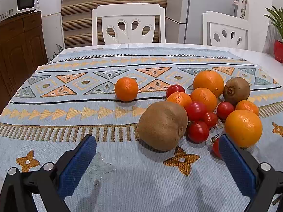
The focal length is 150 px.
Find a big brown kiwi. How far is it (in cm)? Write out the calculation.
Position in the image: (162, 125)
Edge pixels: (149, 146), (177, 103)
Size in pixels = √((177 - 149)² + (146 - 103)²) = 51 px
Actual size ≈ 5.8 cm
Distance from the camera = focal length × actual size / size in pixels = 150 × 5.8 / 51 = 17.1 cm
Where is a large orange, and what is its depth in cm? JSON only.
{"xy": [243, 128], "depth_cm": 16.2}
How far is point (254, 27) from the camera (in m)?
0.764
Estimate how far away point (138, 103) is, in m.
0.249
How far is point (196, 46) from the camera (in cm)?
59.9
